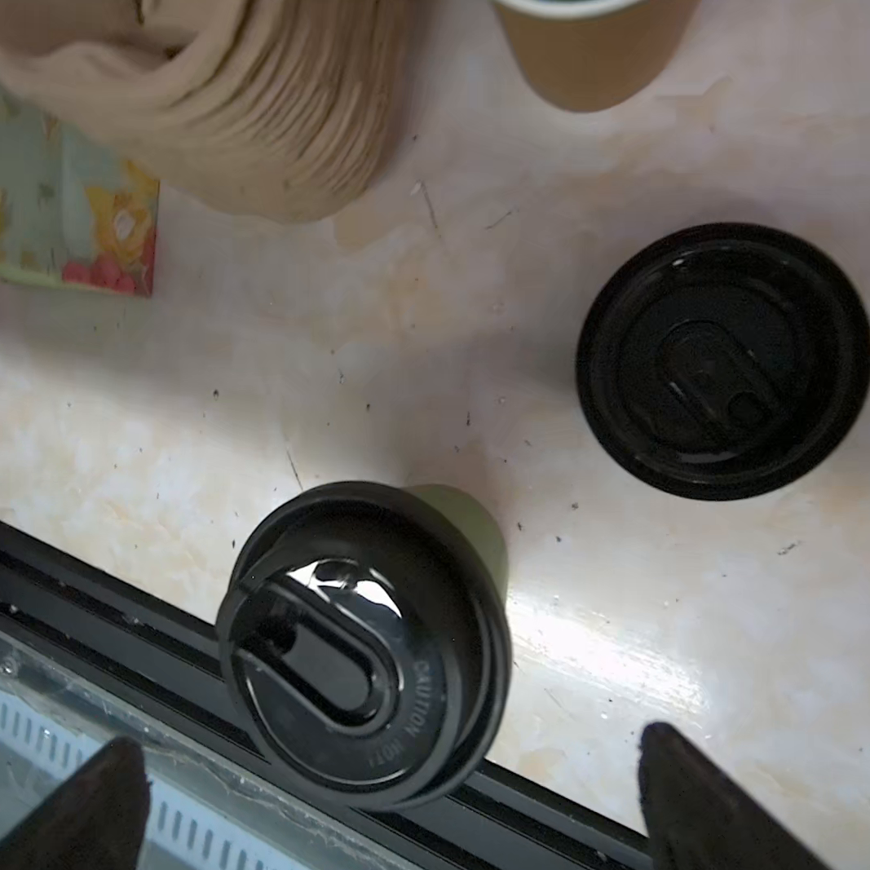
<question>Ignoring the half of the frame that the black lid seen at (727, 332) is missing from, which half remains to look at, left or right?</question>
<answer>right</answer>
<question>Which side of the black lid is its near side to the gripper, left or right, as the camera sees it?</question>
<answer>left</answer>
